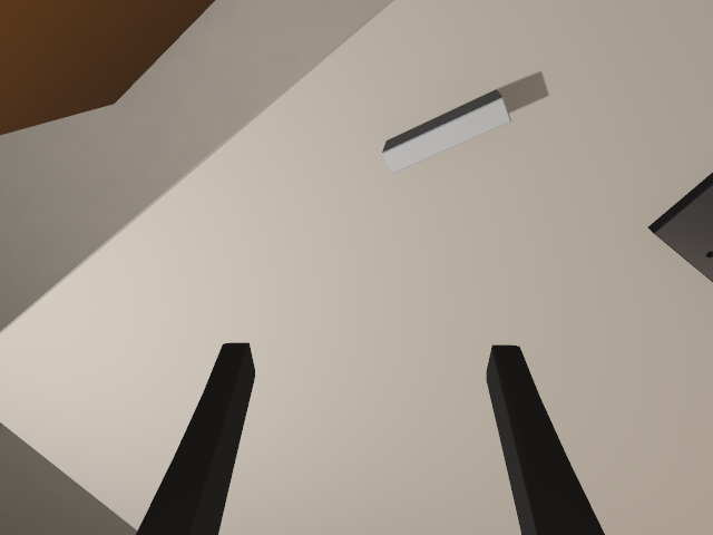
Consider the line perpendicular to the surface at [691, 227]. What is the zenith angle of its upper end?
approx. 0°
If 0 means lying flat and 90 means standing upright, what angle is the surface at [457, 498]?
approx. 0°
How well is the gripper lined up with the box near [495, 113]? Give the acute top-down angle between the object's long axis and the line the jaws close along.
approx. 26°
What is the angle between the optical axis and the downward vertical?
approx. 29°
